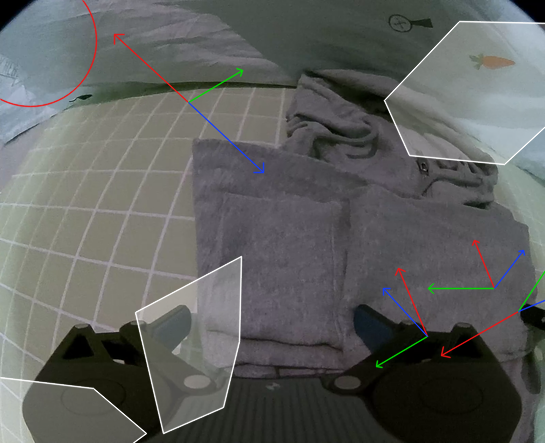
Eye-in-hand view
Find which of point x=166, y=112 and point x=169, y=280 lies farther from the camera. point x=166, y=112
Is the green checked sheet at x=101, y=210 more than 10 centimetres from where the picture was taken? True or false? true
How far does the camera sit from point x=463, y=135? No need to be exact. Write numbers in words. twenty-four centimetres
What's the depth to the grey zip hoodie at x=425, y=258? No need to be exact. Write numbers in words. sixteen centimetres
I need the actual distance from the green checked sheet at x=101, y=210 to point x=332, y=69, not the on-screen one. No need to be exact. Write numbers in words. twenty-nine centimetres
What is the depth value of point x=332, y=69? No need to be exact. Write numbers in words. twenty-four centimetres
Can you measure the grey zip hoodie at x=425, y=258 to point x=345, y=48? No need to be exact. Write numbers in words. twenty-five centimetres
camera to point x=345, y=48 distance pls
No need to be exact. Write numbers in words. twenty-two centimetres
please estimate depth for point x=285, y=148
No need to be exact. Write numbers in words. twenty centimetres
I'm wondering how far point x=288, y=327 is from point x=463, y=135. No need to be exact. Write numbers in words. thirty-three centimetres
